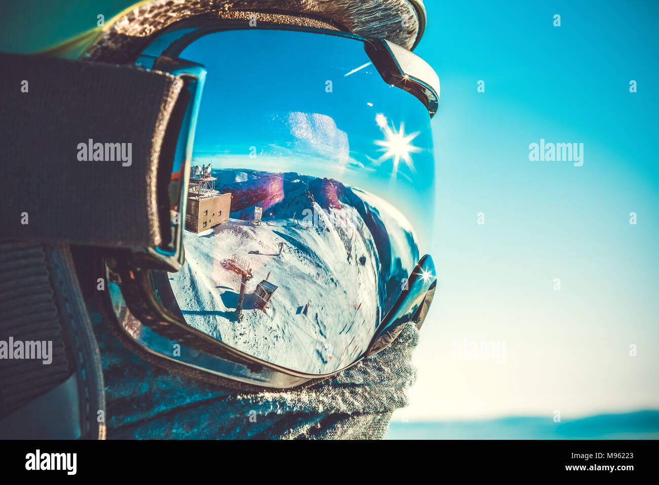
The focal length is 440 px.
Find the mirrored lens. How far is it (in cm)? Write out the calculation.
Location: (300, 199)
Edges: (298, 370), (305, 32)
Span in pixels = sqrt((305 - 298)**2 + (370 - 32)**2) = 338 px
Real span ~ 10.2 cm
Depth = focal length * real span / span in pixels = 440 * 10.2 / 338 = 13.3 cm
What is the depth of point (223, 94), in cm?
12.4
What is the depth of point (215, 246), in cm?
12.4
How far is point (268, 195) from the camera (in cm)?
12.6
